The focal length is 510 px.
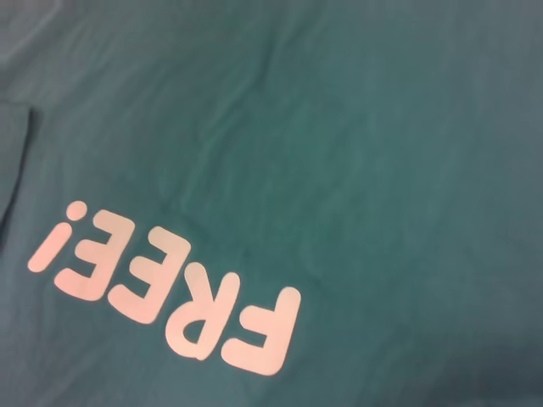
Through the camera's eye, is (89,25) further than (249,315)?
Yes

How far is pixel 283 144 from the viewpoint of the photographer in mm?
315

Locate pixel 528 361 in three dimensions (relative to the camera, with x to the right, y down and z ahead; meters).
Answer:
(0.115, 0.071, 0.238)

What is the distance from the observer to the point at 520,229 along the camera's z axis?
0.864 feet

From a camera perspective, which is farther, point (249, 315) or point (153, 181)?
point (153, 181)

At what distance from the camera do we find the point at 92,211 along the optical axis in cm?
32.5

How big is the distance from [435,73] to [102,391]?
0.863 feet

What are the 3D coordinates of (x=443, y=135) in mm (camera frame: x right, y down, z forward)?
(95, -41, 295)

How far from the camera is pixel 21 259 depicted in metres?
0.321

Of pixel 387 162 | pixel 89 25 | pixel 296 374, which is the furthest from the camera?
pixel 89 25

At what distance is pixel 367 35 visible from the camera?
337 mm

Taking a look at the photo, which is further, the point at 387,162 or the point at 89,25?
the point at 89,25

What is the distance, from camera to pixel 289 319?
0.269 metres

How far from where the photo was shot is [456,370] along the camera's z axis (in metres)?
0.243

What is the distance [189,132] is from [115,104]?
0.063 metres

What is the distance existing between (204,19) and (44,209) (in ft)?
0.566

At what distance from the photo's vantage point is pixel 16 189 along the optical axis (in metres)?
0.344

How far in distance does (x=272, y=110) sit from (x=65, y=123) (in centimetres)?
14.7

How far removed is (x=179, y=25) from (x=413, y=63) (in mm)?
172

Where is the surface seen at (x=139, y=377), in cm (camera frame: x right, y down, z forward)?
(-7.3, 9.1, 27.5)

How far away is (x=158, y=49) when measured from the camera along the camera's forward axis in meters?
0.372

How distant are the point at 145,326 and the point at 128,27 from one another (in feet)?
0.748

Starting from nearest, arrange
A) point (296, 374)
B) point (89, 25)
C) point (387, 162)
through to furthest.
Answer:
1. point (296, 374)
2. point (387, 162)
3. point (89, 25)
